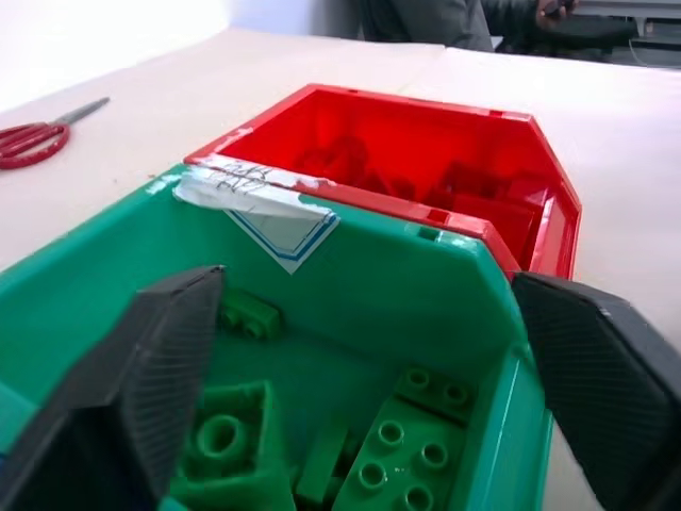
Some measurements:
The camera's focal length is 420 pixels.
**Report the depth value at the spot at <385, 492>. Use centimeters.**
around 14 centimeters

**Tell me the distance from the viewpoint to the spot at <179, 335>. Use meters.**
around 0.07 meters

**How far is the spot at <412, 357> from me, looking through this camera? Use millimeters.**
around 183 millimeters

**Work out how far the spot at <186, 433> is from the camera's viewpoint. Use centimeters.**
around 8 centimeters

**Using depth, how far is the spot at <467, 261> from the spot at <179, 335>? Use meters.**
around 0.10 meters

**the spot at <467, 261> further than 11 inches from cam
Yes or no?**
no

